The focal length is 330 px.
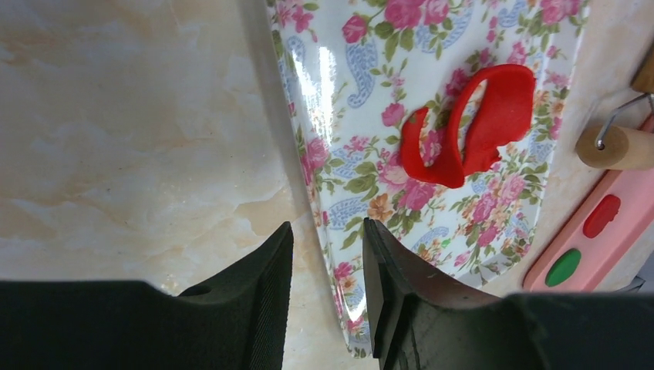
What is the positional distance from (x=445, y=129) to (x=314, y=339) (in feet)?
0.618

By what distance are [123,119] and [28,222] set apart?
0.059 m

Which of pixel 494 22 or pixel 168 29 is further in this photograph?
pixel 494 22

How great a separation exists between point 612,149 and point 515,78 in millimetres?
167

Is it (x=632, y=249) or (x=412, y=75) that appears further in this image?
(x=632, y=249)

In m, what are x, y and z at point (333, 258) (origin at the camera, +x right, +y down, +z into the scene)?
(0.001, 0.051, 0.231)

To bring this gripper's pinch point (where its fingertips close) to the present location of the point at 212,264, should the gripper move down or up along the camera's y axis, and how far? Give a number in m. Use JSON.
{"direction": "down", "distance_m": 0.026}

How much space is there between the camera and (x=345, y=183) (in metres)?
0.207

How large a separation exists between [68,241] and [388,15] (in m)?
0.186

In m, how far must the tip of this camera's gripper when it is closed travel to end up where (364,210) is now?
0.078

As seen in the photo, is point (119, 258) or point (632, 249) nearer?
point (119, 258)

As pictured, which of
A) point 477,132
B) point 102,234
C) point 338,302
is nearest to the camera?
point 102,234

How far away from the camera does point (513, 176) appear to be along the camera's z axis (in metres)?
0.287

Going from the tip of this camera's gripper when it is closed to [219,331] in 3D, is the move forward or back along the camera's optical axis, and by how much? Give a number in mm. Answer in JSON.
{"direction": "back", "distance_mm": 100}

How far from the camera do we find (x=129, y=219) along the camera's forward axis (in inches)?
6.15

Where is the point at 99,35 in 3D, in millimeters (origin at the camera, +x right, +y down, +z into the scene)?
(-86, -55, 122)

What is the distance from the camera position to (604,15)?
0.822ft

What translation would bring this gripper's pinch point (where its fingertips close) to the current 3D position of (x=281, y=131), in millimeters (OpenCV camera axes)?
(-26, -47, 23)

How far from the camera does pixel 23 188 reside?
0.132m

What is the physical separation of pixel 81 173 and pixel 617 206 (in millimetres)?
551

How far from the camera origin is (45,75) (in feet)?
0.393

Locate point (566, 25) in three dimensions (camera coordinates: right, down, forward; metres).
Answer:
(0.159, -0.109, 0.224)

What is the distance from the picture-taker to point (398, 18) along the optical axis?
172 millimetres

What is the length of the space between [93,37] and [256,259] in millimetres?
103

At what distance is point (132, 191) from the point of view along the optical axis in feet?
0.497

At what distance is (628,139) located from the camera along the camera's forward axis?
28.3 centimetres

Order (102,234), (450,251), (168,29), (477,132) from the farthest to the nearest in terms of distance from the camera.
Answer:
(450,251), (477,132), (102,234), (168,29)
